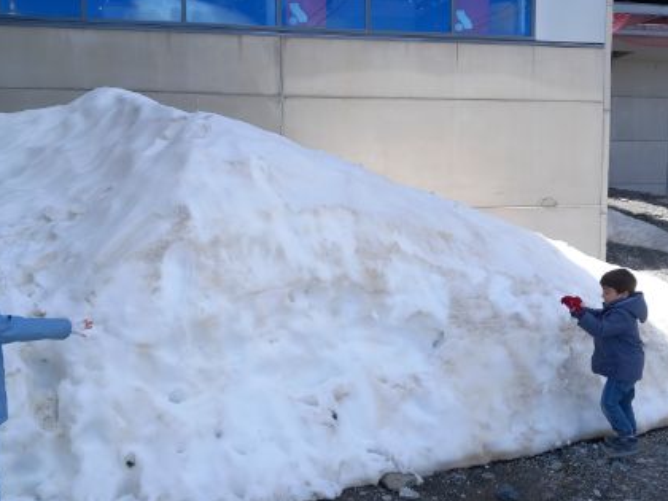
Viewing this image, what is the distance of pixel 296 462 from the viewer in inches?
175

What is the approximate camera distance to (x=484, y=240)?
6.10m

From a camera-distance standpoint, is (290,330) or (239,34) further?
(239,34)

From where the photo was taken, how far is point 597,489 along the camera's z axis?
185 inches

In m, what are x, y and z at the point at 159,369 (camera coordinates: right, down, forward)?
(-0.99, 0.68, 4.45)

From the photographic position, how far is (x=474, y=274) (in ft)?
18.6

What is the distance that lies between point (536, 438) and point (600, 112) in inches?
295

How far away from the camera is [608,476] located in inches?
192

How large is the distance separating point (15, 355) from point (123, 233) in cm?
98

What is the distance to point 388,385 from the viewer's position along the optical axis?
494 cm

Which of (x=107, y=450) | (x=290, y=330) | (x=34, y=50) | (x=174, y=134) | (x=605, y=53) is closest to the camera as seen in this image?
(x=107, y=450)

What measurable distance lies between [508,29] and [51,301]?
27.6 ft

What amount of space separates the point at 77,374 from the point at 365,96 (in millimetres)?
7062

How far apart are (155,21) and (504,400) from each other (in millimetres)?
6881

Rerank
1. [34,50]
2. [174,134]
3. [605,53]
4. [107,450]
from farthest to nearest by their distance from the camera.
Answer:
1. [605,53]
2. [34,50]
3. [174,134]
4. [107,450]

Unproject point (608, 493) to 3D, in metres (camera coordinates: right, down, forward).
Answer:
(1.61, 1.43, 4.64)

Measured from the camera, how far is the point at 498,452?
198 inches

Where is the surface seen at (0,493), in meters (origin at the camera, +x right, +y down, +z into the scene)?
(-1.73, 1.26, 3.98)

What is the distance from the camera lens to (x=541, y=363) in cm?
544

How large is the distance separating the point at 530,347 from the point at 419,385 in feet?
3.08

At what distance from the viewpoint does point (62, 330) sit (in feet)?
11.4

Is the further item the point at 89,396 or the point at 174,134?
the point at 174,134
